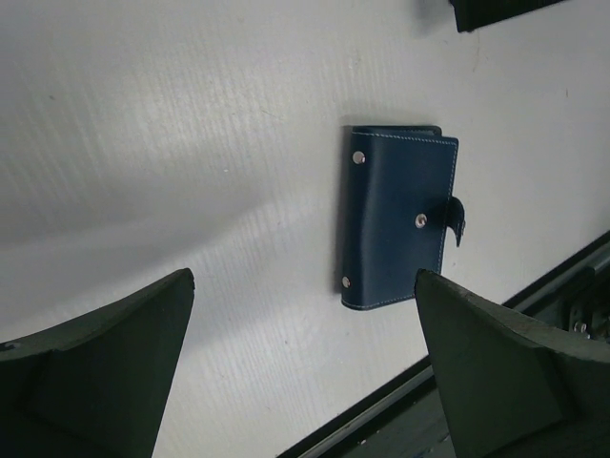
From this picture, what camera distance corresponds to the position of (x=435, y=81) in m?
0.23

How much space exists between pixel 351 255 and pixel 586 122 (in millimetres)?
273

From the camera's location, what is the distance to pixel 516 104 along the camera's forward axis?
27.2cm

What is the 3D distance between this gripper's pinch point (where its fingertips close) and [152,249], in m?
0.07

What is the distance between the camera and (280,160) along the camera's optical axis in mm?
189

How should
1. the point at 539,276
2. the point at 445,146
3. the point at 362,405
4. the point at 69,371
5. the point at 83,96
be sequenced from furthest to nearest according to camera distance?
1. the point at 539,276
2. the point at 362,405
3. the point at 445,146
4. the point at 83,96
5. the point at 69,371

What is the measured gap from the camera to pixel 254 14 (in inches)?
6.46

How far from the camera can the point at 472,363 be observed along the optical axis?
9.8cm

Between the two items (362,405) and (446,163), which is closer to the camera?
(446,163)

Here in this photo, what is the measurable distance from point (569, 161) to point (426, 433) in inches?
10.78

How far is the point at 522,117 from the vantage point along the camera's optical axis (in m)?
0.28

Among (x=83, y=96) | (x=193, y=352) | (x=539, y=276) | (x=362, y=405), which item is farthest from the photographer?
(x=539, y=276)

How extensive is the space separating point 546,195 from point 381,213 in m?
0.21

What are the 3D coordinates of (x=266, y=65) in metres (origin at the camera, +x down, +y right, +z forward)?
(-0.078, -0.018, 0.173)

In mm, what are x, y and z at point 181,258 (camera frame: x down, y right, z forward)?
(11, -59, 178)

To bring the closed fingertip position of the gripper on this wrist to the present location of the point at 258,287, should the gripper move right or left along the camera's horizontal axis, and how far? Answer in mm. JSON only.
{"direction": "left", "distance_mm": 24}

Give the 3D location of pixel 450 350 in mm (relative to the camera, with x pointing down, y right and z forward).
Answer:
(35, 44, 113)

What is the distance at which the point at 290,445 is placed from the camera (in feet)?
0.82

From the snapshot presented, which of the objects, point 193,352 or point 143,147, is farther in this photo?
point 193,352

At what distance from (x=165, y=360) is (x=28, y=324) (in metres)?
0.08

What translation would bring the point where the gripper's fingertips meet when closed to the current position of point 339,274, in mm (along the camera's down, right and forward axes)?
(7, 23, 81)

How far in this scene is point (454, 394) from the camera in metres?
0.11

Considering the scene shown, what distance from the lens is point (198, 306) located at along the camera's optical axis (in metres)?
0.19

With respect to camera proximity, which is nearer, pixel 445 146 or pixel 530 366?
pixel 530 366

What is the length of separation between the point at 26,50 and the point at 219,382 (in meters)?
0.17

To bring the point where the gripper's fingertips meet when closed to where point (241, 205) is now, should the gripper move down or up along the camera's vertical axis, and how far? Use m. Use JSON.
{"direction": "up", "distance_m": 0.032}

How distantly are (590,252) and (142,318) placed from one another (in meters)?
0.47
